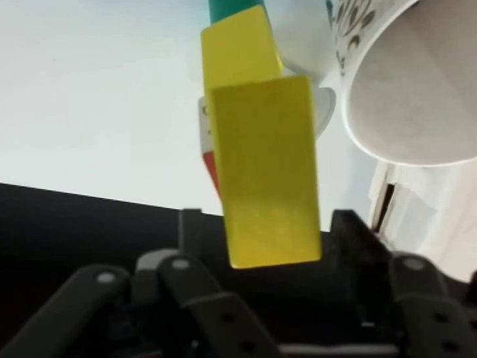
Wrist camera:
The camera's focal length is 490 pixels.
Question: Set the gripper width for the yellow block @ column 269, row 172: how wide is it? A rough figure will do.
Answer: Approximately 3 centimeters.

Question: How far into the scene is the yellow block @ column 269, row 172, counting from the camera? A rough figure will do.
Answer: The depth is 14 centimeters.

